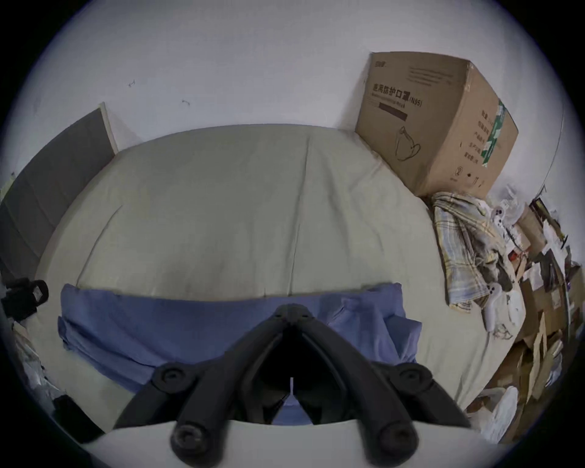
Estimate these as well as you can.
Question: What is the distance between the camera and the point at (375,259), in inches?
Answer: About 12in.

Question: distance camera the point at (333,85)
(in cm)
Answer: About 64cm.

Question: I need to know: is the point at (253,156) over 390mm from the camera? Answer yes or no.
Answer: Yes.

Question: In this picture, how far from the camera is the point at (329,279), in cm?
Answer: About 26cm.

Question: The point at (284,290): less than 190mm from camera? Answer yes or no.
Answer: No.

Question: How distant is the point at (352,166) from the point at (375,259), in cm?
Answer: About 35cm.

